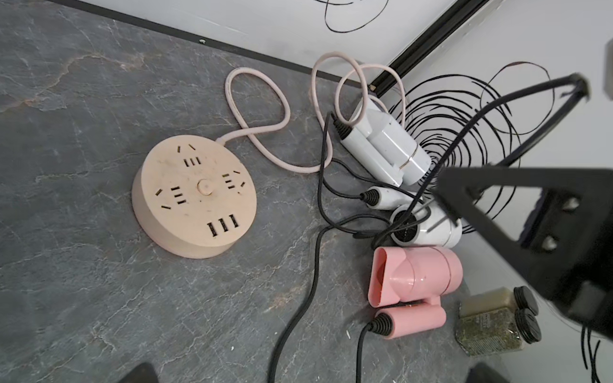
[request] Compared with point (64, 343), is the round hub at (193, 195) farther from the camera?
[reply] Yes.
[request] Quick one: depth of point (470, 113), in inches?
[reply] 25 inches.
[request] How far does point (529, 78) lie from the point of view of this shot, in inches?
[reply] 22 inches.
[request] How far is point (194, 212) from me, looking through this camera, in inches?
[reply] 11 inches.
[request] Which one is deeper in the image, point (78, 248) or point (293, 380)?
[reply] Point (293, 380).
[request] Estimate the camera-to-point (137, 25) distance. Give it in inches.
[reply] 15 inches.
